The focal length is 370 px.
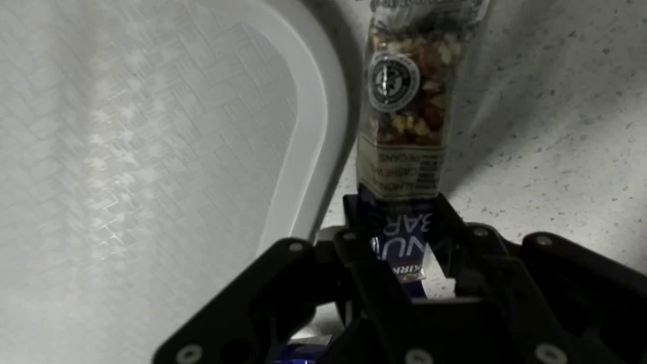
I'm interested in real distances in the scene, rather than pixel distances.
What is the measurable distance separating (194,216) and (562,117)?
0.18 meters

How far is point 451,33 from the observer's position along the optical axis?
0.12 metres

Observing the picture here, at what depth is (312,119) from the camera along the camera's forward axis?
157mm

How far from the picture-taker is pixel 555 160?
7.04 inches

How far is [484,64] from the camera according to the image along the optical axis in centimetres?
15.5

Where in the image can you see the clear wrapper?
(411, 109)

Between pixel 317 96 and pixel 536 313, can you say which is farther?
pixel 317 96

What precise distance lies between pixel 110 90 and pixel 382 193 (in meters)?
0.12

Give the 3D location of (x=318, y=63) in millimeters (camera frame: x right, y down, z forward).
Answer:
(-3, -43, 138)

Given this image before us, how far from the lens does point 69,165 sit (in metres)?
0.17

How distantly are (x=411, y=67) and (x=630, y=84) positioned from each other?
0.367ft

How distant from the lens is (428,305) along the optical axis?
9.3 cm

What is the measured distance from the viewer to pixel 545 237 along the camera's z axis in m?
0.12

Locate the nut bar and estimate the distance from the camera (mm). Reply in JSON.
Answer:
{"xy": [404, 167], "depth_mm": 137}

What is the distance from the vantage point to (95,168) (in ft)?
0.56

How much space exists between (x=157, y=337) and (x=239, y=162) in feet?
0.46

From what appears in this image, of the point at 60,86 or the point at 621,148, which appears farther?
the point at 621,148

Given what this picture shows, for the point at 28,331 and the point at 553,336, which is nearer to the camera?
the point at 553,336

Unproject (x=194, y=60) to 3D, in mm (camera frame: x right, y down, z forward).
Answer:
(-53, -47, 149)
